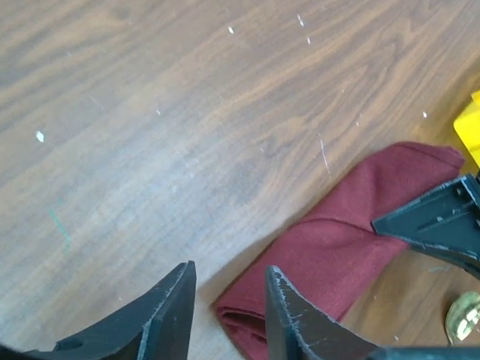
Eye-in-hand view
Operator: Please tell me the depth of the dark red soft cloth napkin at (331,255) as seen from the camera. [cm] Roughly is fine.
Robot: around 31 cm
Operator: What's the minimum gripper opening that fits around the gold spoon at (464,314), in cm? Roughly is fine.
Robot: around 3 cm
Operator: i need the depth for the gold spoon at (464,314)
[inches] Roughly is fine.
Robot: around 15 in
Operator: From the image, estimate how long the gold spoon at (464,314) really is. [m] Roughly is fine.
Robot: around 0.06 m
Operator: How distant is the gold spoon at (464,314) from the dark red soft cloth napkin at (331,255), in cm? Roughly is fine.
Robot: around 19 cm
